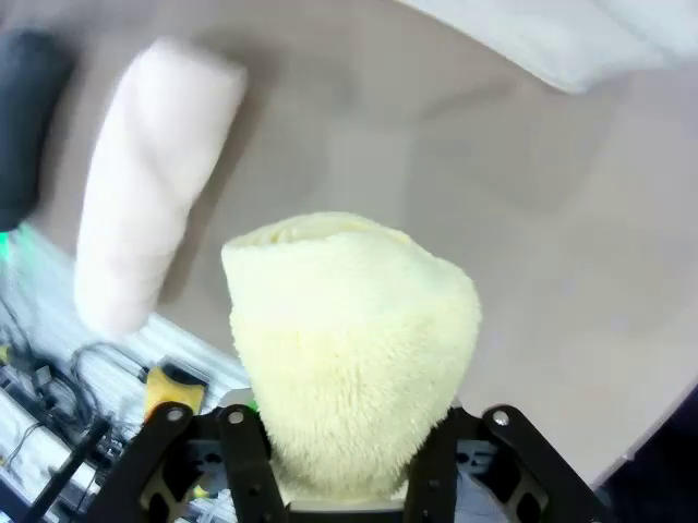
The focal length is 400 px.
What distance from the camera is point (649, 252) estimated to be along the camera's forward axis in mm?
248

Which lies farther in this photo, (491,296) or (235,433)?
(491,296)

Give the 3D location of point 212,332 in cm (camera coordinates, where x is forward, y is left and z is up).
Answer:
(32.3, 11.8, -5.5)

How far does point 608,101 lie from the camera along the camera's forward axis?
0.703ft

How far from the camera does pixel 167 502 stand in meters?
0.083

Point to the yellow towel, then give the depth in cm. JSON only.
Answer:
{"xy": [349, 338], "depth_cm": 8.6}

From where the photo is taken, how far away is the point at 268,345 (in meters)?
0.093

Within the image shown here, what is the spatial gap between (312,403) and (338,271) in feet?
0.109

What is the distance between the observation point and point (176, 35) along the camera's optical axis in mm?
236

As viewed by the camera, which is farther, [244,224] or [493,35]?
[244,224]

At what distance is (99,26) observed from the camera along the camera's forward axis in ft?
0.777

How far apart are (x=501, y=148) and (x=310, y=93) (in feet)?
0.430

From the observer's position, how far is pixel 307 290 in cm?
8.9

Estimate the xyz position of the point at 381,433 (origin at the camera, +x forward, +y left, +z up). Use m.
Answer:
(0.093, -0.008, -0.041)

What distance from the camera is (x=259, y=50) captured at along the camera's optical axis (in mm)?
236

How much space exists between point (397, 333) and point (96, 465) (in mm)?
857

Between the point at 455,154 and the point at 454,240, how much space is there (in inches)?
2.34

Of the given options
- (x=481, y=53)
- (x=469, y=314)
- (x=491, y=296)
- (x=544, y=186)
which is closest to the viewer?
(x=469, y=314)
